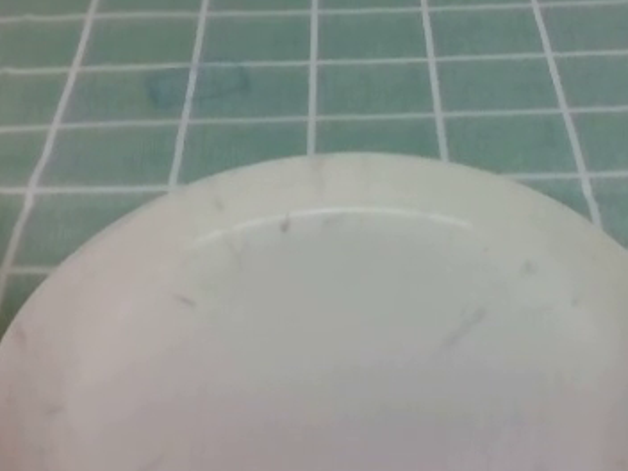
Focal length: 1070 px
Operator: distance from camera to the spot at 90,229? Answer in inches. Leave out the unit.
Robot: 15.1
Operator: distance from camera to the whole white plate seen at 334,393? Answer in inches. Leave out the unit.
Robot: 12.5
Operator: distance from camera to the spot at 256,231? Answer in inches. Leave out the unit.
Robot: 14.4
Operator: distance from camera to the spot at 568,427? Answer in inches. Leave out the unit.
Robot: 12.0
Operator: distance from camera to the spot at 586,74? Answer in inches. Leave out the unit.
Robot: 17.6
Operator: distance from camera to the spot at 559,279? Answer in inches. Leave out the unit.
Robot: 13.5
